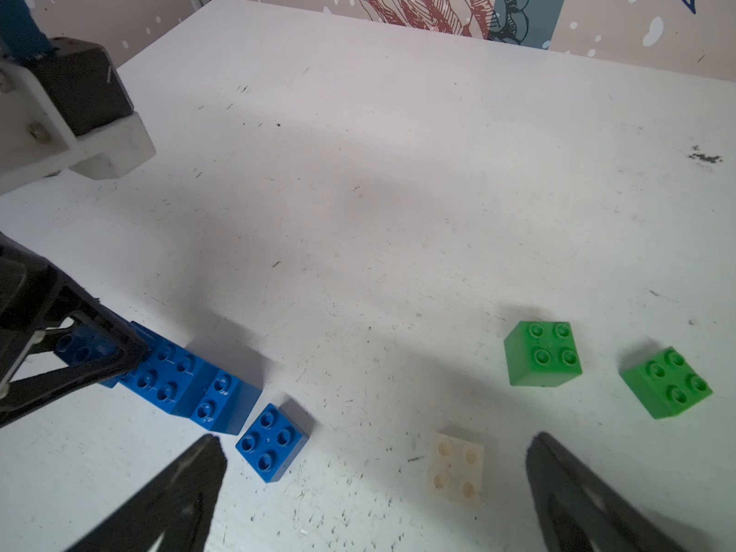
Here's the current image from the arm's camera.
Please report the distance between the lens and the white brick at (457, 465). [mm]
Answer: 185 mm
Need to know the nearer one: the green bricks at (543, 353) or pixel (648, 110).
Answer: the green bricks at (543, 353)
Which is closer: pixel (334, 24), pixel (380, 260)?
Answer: pixel (380, 260)
